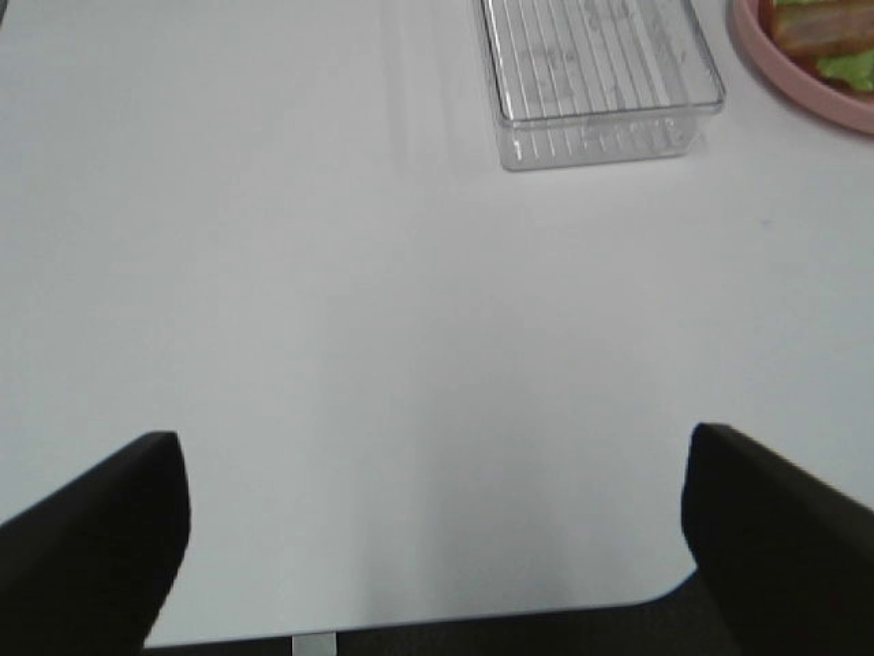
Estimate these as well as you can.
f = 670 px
Vertical gripper aim correction toward the pink plate near (802, 88) (wrist cam):
up
sideways offset of the pink plate near (802, 88) from fingertips:
right: 24cm
remaining stroke from the gripper tips to the pink plate near (802, 88):
35cm
